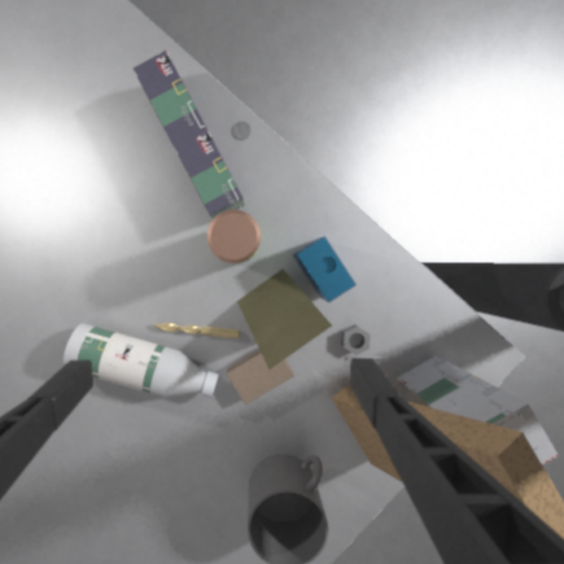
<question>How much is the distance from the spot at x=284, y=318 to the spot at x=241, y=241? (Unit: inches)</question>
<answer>4 in</answer>
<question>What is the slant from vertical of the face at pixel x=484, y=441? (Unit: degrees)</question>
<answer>0°</answer>
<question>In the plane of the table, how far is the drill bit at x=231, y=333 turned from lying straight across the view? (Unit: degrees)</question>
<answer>6°</answer>
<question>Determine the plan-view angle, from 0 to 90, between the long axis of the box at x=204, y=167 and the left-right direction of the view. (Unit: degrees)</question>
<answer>63°</answer>
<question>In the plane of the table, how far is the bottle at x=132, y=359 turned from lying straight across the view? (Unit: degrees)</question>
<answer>16°</answer>
